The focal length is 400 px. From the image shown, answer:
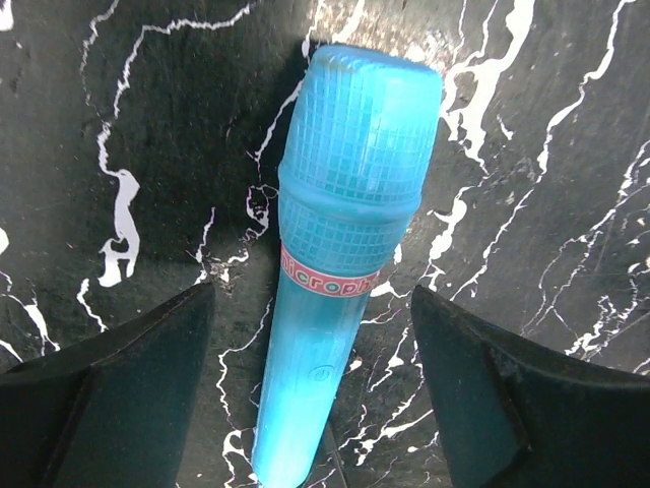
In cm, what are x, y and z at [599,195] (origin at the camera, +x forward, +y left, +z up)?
(16.9, -12.1, 2.2)

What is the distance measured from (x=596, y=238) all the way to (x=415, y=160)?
12.7cm

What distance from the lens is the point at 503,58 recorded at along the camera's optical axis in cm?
13.6

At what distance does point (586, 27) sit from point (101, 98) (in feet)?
0.537

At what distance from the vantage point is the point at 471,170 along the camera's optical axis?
15.6 centimetres

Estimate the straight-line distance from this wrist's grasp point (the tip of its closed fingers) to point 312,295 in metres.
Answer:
0.019

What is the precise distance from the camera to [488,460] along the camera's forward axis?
8.4 centimetres

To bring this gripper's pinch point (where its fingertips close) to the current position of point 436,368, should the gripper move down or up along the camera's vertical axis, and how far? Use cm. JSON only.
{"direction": "down", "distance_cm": 1.8}

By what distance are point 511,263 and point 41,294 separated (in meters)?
0.204

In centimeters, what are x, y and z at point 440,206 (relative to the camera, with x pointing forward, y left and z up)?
(16.2, -5.0, 1.6)

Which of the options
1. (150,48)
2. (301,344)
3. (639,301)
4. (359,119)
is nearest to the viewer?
(359,119)

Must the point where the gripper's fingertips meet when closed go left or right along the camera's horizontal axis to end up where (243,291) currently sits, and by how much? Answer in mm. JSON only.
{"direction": "left", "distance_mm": 30}

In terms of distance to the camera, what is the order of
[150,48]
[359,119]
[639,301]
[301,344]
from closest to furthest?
1. [359,119]
2. [150,48]
3. [301,344]
4. [639,301]

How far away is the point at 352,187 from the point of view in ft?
0.348

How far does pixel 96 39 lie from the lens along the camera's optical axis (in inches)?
4.68

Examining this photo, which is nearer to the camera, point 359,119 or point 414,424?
point 359,119

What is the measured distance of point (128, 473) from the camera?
8.2 cm

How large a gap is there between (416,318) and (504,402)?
6.5 centimetres

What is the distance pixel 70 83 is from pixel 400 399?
8.23 inches

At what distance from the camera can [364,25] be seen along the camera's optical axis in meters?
0.126

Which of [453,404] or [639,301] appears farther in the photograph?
[639,301]

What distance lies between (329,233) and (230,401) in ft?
0.440

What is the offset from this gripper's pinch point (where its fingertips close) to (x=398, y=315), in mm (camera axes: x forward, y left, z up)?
(41, -41, -14)

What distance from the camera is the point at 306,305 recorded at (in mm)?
135

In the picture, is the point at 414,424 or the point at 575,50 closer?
the point at 575,50

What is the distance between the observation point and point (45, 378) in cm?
6.1

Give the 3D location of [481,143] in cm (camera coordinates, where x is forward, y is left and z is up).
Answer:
(15.1, -6.3, 3.9)
